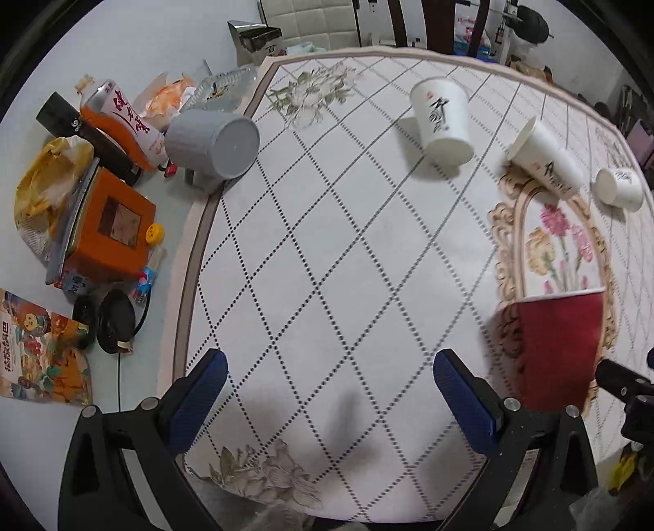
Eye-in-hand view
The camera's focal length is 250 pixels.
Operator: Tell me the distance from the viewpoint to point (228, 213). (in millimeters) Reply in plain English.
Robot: From the viewpoint of this photo, point (228, 213) is 259 mm away.
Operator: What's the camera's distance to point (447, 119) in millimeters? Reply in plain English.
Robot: The image puts point (447, 119) at a depth of 184 mm.
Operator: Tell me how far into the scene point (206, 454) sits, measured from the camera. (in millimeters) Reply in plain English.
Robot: The distance between the lens and point (206, 454) is 192 mm.
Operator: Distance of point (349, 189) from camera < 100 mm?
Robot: nope
